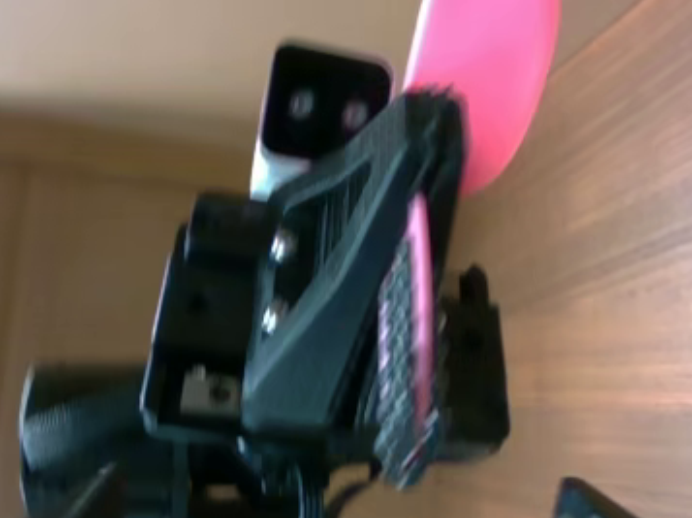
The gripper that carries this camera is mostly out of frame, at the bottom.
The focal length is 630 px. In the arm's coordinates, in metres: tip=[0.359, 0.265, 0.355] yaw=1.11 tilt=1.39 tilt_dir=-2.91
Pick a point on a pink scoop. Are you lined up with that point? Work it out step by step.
Pink scoop: pixel (489, 14)
Going straight down, the gripper lands: right of the picture
Error right in the picture ≈ 0.004 m
Error up in the picture ≈ 0.107 m
Picture right, in the arm's axes = (cos(yaw), sin(yaw)) = (cos(1.11), sin(1.11)) = (0.445, 0.896)
Picture up, in the arm's axes = (-sin(yaw), cos(yaw)) = (-0.896, 0.445)
Move = error right * picture right + error up * picture up = 0.004 * (0.445, 0.896) + 0.107 * (-0.896, 0.445) = (-0.094, 0.051) m
New position = tip + move = (0.359, 0.265) + (-0.094, 0.051) = (0.265, 0.316) m
Length of the move = sqrt((-0.094)^2 + 0.051^2) = 0.107 m
Lined up (within 0.02 m)? 0.107 >= 0.02, so no
